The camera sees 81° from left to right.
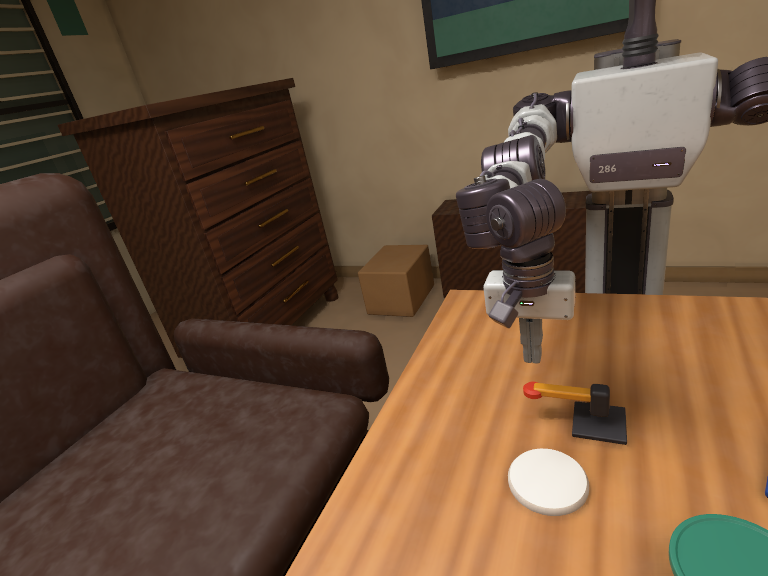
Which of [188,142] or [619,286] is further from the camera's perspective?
[188,142]

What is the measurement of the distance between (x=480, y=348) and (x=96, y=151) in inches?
78.64

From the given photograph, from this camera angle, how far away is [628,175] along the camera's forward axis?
1.01 m

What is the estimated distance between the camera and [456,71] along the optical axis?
245.6 centimetres

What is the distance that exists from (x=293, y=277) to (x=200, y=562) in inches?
76.25

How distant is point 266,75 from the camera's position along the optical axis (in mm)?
2908

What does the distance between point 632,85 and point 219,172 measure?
5.727 feet

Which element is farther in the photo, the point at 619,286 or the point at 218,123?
the point at 218,123

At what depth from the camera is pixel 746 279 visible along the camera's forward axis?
7.781ft

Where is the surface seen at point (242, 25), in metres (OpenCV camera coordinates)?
(-0.882, -1.637, 2.811)

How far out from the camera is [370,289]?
2.73 meters

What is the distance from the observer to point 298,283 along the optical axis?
8.755 ft

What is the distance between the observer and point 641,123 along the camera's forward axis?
0.94 meters

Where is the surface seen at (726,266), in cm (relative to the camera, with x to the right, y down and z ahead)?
(181.6, -11.4, 239.0)

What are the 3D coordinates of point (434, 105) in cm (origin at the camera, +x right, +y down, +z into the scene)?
(29.0, -104.7, 258.6)

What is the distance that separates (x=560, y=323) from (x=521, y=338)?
12.72 inches

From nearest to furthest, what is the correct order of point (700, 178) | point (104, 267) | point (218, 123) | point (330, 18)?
1. point (104, 267)
2. point (218, 123)
3. point (700, 178)
4. point (330, 18)

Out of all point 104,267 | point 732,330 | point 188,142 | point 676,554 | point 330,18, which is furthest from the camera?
point 330,18

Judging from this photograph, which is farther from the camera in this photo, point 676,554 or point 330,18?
point 330,18

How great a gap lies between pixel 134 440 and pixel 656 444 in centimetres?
111.8

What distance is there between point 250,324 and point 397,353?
45.17 inches

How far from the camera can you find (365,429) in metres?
1.11

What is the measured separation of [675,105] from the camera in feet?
2.97
